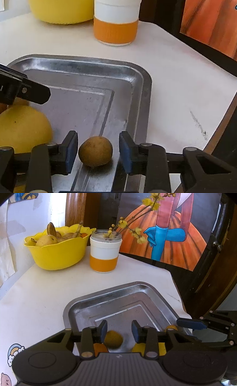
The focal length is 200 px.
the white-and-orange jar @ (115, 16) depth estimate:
11.9 inches
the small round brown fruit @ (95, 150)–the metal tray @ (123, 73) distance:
5.1 inches
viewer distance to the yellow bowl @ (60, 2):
12.9 inches
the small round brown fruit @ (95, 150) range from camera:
6.1 inches
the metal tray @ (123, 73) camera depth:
10.3 inches
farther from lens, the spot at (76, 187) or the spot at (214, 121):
the spot at (214, 121)
